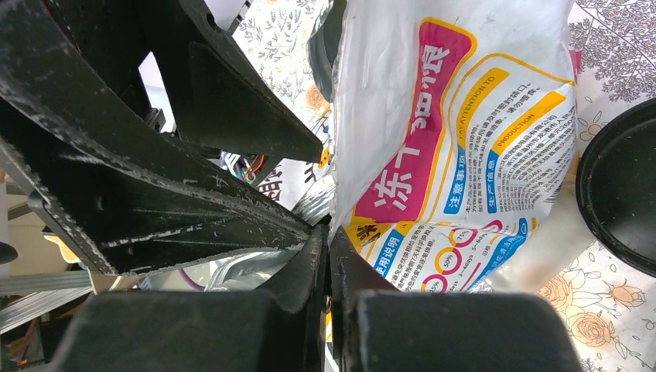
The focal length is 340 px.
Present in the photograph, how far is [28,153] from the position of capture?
0.082 m

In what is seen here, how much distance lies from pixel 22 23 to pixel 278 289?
7.7cm

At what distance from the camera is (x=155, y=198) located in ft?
0.388

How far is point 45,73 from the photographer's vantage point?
7.2cm

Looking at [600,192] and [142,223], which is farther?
[600,192]

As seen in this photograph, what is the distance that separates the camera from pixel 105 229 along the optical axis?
0.115 m

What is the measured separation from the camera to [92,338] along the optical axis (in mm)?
31

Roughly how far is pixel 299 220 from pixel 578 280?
10.80 inches

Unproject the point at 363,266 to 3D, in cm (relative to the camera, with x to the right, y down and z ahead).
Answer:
(0.9, 2.2, 9.5)

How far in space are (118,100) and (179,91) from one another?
6.6 cm

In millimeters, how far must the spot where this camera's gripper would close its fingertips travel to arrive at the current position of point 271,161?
372

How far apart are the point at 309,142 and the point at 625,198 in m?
0.251

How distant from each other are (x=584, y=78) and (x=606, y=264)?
162 mm

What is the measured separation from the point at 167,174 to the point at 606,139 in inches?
11.79

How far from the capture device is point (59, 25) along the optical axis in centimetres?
9.3

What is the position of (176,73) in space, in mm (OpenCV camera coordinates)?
(-68, -51, 146)

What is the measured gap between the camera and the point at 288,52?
52.3cm

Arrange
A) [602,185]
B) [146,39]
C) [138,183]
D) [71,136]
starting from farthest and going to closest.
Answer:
[602,185] → [146,39] → [138,183] → [71,136]

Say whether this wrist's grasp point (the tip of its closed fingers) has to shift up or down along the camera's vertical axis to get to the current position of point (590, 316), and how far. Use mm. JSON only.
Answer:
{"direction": "down", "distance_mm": 87}

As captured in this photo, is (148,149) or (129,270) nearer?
(148,149)

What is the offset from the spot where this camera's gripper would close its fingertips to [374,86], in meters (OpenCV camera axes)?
(0.016, -0.055, -0.031)

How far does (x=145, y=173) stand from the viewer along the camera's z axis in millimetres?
93

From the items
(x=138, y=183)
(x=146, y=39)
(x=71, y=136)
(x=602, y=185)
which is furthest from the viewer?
(x=602, y=185)

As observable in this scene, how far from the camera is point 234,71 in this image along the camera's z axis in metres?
0.143

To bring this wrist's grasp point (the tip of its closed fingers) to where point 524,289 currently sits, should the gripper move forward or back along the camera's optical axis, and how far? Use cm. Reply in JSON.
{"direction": "forward", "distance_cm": 15.6}

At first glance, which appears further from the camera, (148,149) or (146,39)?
(146,39)

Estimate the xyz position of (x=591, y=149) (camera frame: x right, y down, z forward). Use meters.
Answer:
(0.199, -0.031, 0.253)
